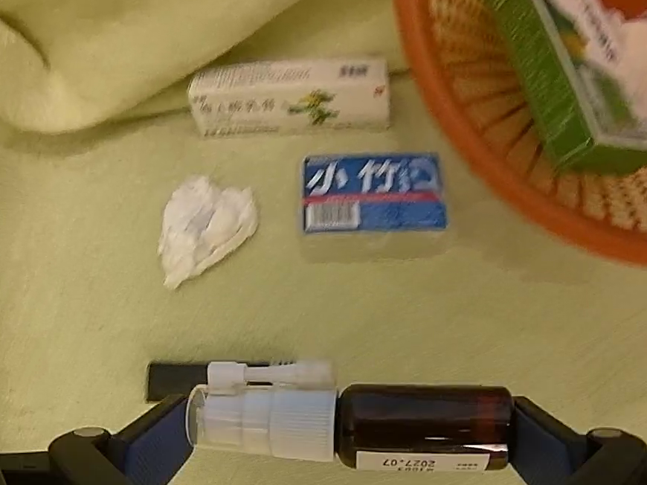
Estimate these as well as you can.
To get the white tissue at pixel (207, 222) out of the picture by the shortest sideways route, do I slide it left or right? left
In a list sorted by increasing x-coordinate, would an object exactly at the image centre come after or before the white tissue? after
